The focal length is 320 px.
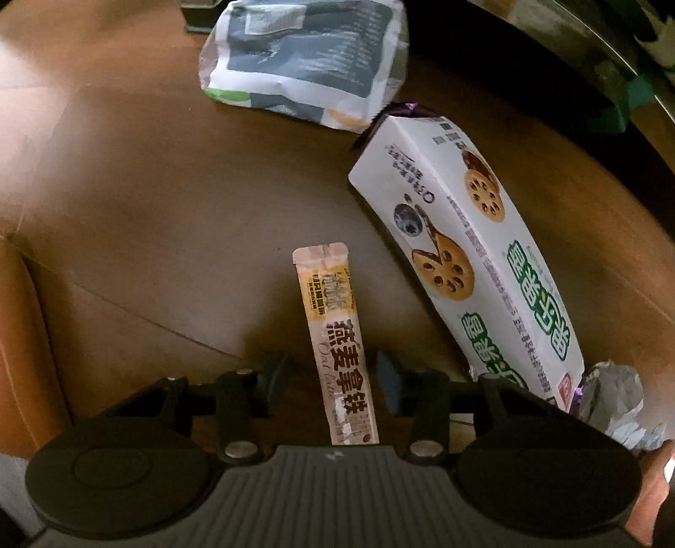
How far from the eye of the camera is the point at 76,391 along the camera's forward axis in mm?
147

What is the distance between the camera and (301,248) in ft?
0.513

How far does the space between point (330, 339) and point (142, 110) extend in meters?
0.185

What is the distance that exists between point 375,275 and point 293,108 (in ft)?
0.322

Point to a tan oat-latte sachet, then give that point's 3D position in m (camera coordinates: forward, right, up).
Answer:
(335, 337), at (0.152, 0.001, -0.027)

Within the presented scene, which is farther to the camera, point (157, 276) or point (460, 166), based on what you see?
point (157, 276)

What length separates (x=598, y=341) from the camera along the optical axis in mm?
173

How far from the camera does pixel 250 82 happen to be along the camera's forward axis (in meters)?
0.141

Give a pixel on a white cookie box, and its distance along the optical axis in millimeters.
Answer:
(468, 253), 120 millimeters

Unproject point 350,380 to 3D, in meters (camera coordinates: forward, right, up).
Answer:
(0.151, 0.008, -0.049)

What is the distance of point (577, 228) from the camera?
0.174 metres

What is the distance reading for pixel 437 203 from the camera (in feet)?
0.392

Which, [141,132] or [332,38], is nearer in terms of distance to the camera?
[332,38]

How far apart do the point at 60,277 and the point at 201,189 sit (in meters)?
0.115

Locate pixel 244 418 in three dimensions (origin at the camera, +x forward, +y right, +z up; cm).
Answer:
(7.2, -2.2, -3.4)

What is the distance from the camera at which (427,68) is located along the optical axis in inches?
6.66

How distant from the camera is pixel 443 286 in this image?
0.140 m

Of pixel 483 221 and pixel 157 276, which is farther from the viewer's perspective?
pixel 157 276

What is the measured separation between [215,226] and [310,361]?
0.281ft
